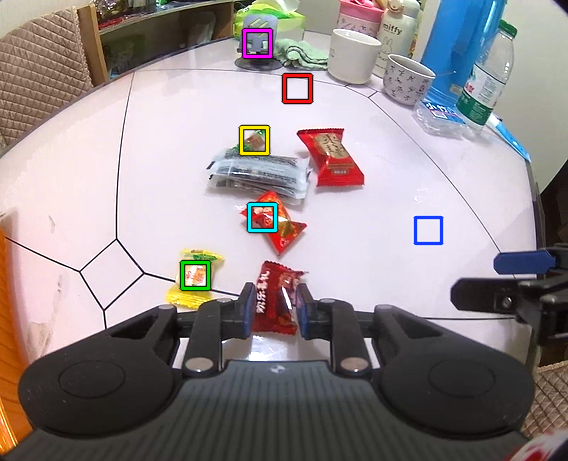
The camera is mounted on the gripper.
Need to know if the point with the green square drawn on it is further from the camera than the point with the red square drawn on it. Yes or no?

No

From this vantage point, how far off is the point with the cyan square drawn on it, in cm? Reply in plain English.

Looks like 19.9 centimeters.

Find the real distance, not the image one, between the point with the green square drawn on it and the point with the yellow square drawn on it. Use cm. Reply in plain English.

Somewhere around 14.1 centimeters.

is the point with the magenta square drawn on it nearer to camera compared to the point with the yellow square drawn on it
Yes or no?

No

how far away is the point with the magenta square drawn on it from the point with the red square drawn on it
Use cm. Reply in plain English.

11.4 centimeters or so.

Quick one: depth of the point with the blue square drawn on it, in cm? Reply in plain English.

Around 23.0 centimeters.

